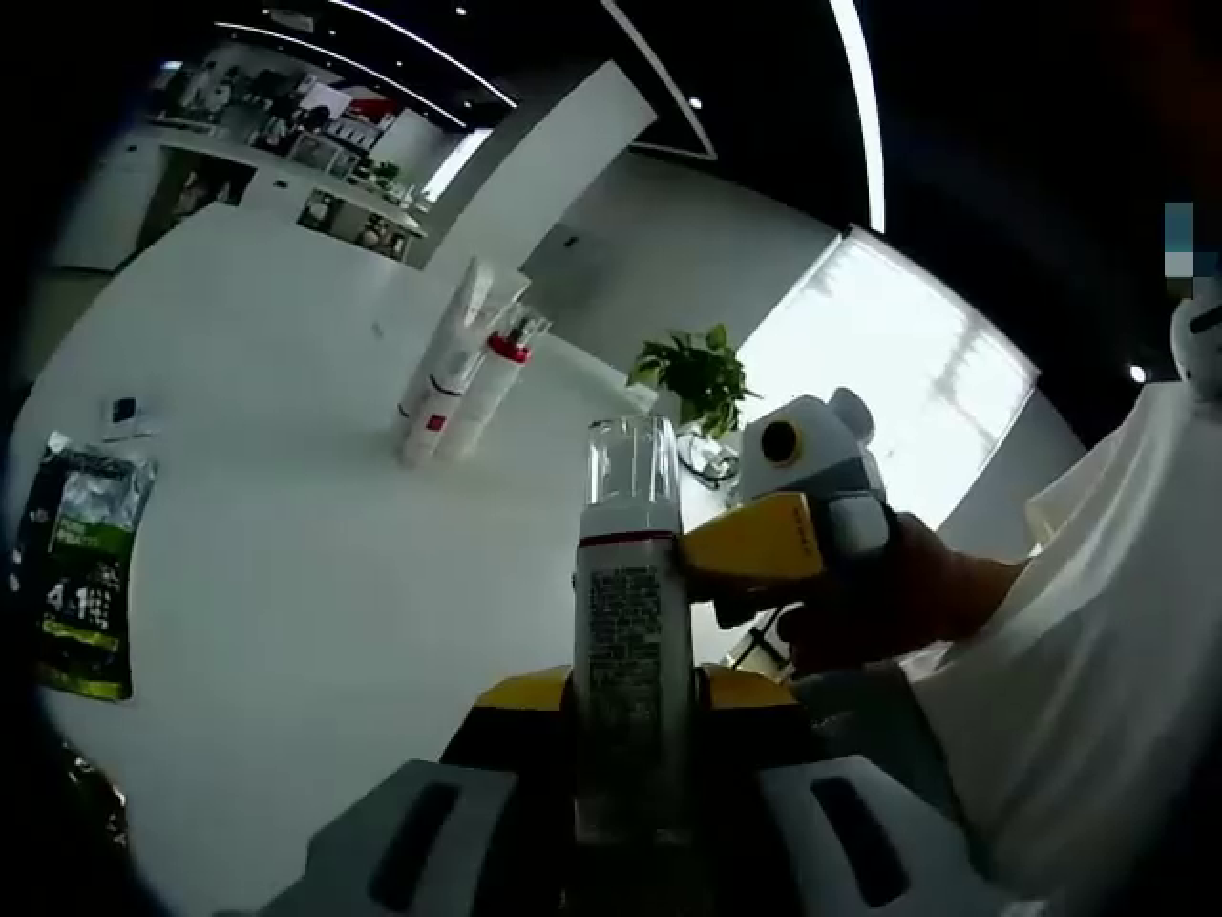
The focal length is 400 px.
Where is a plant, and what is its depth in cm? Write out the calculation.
Position in the image: (701, 371)
Edge pixels: (658, 342), (739, 402)
Span in pixels = sqrt((739 - 658)^2 + (402 - 342)^2) = 101 px
Physical span: about 31.9 cm
Distance from the camera = focal length * physical span / span in pixels = 400 * 31.9 / 101 = 126.3 cm
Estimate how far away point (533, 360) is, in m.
0.919
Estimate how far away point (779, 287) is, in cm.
255.3
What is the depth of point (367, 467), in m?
0.279
